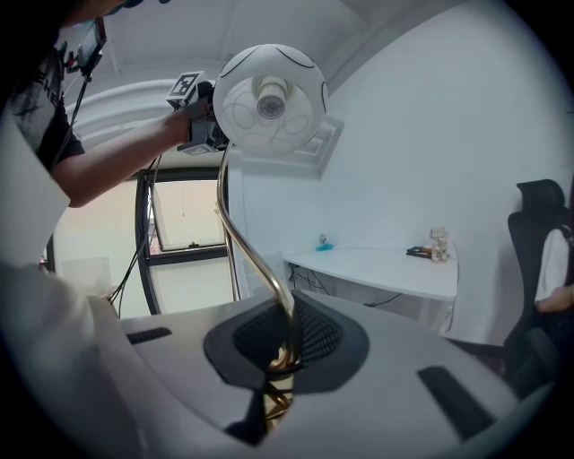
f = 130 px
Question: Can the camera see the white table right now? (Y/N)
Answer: Y

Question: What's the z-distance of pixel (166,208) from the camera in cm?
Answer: 112.3 centimeters.

